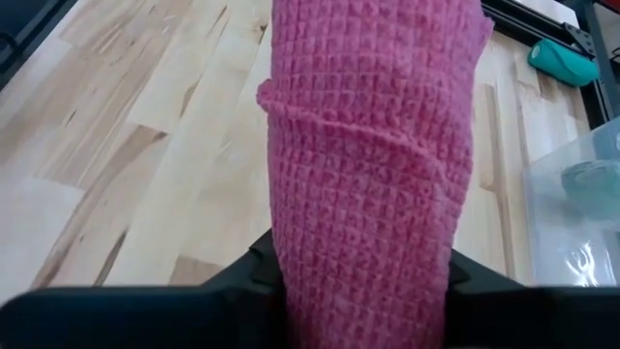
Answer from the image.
**So how far away from us is the surface at (609, 95) in this picture?**
The depth is 52.3 cm.

**So how far away from us is the surface at (266, 245) in this picture?**
The depth is 7.5 cm.

**So how far away from us is the surface at (601, 269) in this picture?**
The depth is 38.1 cm.

**So how far away from us is the surface at (353, 41) in this picture?**
The depth is 6.1 cm.

**So how far away from us is the surface at (333, 203) in this picture?**
The depth is 6.2 cm.

**So how far away from us is the surface at (5, 88) in this picture?**
The depth is 26.4 cm.

